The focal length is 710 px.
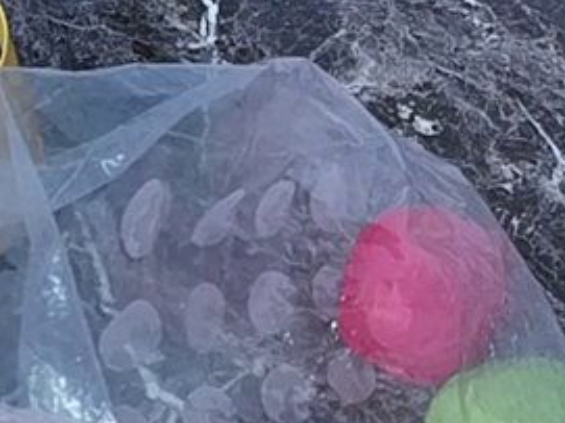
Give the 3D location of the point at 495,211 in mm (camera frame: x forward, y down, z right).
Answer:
(367, -1, 112)

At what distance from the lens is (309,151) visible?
0.368m

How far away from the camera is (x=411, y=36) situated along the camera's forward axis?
0.428 metres

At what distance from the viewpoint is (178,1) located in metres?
0.448

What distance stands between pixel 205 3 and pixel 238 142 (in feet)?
0.444

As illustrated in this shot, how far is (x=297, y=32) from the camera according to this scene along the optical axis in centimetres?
43.0

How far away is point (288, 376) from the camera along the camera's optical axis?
303 mm

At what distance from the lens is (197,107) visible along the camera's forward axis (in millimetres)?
364

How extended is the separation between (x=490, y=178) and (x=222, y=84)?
0.504ft

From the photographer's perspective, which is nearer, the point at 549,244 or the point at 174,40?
the point at 549,244

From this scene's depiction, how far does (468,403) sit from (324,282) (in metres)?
0.098

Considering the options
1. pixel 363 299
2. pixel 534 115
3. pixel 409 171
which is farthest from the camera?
pixel 534 115

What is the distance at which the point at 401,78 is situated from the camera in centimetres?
41.1

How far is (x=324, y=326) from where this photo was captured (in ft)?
1.043

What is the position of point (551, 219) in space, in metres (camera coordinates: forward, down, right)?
(0.364, 0.003, 0.144)

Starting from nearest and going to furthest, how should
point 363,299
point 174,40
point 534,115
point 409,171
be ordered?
point 363,299 → point 409,171 → point 534,115 → point 174,40

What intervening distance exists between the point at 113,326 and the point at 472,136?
0.222 m

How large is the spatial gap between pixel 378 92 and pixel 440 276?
0.163 m

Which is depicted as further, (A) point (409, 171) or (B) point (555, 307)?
(A) point (409, 171)

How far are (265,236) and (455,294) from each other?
0.100 meters

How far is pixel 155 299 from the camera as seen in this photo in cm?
30.1

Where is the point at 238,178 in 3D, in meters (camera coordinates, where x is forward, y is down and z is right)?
(0.346, -0.016, -0.021)
